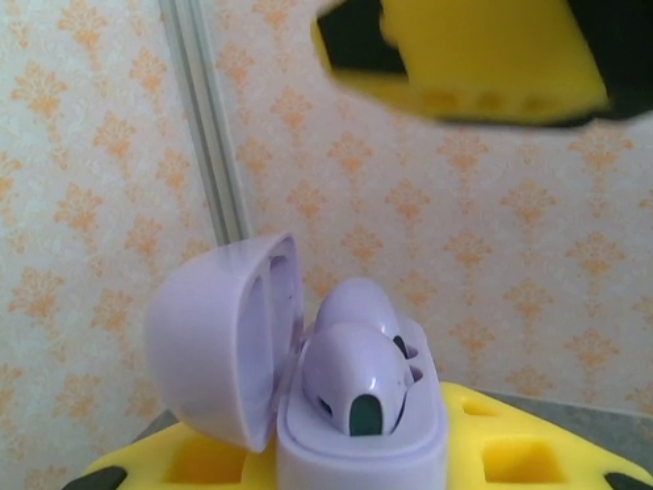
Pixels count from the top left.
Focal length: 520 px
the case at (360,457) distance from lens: 52 mm
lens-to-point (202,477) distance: 71 mm
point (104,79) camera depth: 574 mm
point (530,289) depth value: 605 mm
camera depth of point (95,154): 571 mm
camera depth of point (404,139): 599 mm
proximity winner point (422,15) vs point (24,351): Point (422,15)
